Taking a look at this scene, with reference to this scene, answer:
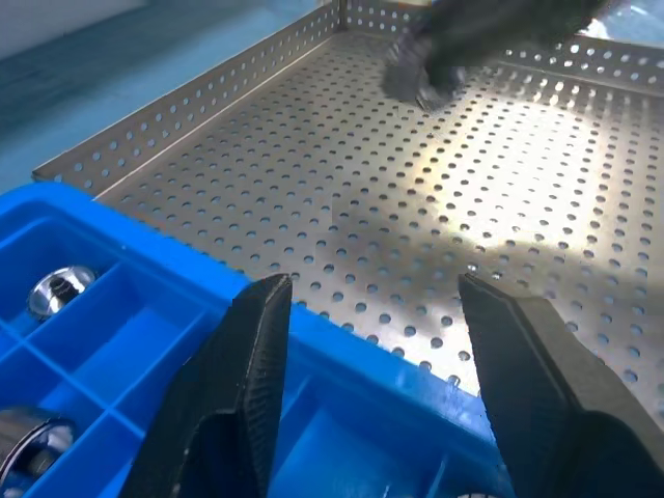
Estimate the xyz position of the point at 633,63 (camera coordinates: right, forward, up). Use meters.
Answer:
(0.284, 0.376, 0.177)

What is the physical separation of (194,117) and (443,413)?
1.034 ft

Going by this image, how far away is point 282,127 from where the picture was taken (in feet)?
1.147

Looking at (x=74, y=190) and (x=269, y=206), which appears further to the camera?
(x=269, y=206)

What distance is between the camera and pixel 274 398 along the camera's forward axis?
0.081 m

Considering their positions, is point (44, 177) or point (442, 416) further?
point (44, 177)

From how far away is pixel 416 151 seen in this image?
0.322 meters

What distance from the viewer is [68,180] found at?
0.897ft

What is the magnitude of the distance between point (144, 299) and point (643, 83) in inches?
18.22

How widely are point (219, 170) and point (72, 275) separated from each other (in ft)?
0.449

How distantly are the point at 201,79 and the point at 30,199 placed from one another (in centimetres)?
18.7

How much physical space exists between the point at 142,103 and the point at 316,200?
220 millimetres

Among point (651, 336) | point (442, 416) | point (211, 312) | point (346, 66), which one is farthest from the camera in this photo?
point (346, 66)

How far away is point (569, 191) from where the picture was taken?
289 millimetres

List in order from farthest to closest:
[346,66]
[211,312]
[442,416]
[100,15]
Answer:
[100,15], [346,66], [211,312], [442,416]

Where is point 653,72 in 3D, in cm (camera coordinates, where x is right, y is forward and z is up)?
(29.9, 37.2, 16.7)

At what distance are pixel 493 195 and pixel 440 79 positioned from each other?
108 mm

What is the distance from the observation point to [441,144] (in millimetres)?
328

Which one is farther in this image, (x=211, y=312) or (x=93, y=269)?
(x=93, y=269)

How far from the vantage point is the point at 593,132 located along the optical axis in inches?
13.42

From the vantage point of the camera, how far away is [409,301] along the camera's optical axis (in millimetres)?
224

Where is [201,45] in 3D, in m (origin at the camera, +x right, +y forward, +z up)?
(-0.153, 0.468, 0.241)

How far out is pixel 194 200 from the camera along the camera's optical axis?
11.32 inches
